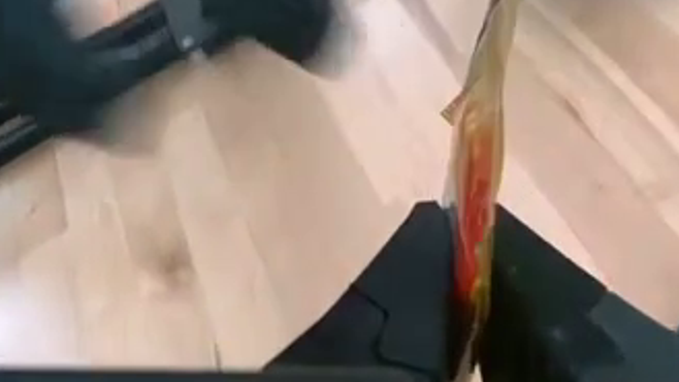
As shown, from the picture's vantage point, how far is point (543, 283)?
0.257 feet

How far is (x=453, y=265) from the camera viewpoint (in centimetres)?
8.7

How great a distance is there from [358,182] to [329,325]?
41.2 centimetres

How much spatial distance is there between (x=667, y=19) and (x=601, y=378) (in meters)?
0.458

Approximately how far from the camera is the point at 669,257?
37.5 cm

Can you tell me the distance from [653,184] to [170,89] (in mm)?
407

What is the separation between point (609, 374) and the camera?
0.196 feet

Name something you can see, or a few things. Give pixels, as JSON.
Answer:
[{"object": "tall yellow-orange sachet", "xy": [477, 116]}]

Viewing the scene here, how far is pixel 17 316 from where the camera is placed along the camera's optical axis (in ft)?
1.789

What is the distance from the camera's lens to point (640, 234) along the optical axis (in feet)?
1.270

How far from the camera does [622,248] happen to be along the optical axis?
38.8 cm

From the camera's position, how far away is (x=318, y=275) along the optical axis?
0.459 metres

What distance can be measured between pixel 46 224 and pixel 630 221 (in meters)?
0.457

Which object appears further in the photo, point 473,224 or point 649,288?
point 649,288

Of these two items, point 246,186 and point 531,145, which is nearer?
point 531,145

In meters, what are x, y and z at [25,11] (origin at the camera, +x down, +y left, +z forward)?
(-0.025, 0.042, 0.093)

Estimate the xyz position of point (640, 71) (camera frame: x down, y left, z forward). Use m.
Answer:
(-0.081, -0.205, 0.434)

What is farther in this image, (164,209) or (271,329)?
(164,209)
